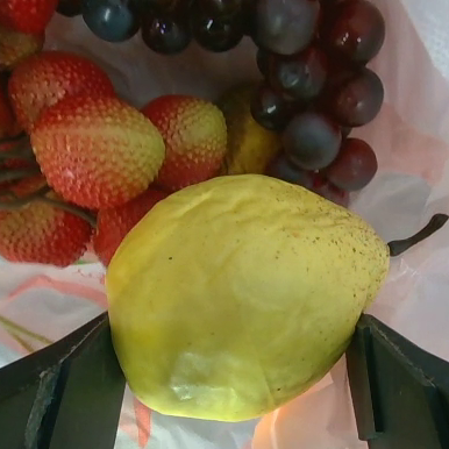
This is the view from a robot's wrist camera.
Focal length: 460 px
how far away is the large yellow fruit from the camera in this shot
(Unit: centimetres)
11.0

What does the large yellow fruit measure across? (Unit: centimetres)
6.7

